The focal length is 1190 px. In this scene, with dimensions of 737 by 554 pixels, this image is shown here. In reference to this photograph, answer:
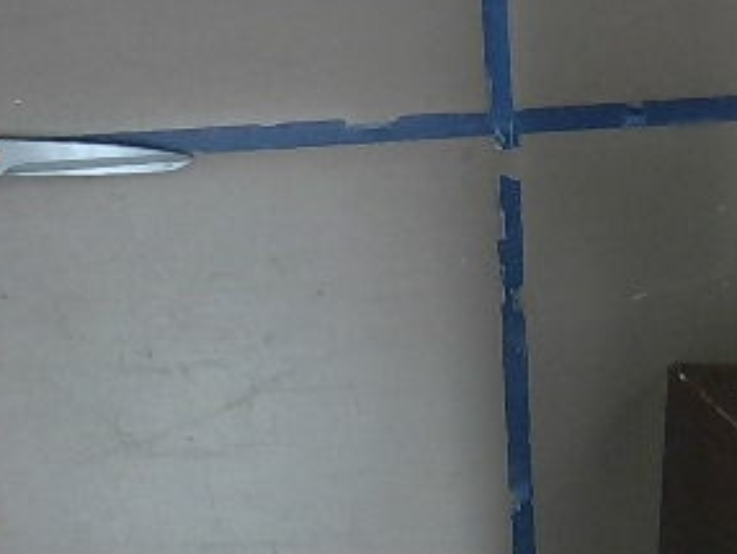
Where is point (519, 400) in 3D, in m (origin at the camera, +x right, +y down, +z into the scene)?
(0.063, 0.051, 0.493)

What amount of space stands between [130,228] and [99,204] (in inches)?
0.60

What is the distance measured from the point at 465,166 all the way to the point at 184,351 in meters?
0.14

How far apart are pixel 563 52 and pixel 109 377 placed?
0.23 metres

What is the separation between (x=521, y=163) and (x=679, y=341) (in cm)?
9.8

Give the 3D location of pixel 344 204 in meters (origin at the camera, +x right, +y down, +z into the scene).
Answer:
(-0.010, -0.029, 0.483)

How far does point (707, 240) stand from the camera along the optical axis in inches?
18.99

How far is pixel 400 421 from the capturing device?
0.49m

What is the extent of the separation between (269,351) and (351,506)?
0.07 m

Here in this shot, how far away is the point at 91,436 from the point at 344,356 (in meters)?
0.11

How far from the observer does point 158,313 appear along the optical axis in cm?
49.3

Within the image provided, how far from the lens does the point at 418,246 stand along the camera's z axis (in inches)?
19.08

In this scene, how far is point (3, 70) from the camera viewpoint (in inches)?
18.90

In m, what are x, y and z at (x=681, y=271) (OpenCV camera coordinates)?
(0.127, -0.002, 0.484)

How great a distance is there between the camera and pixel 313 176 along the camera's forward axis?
1.581 ft

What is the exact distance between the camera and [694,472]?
453 mm

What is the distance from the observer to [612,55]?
473 millimetres

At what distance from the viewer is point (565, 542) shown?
501 millimetres
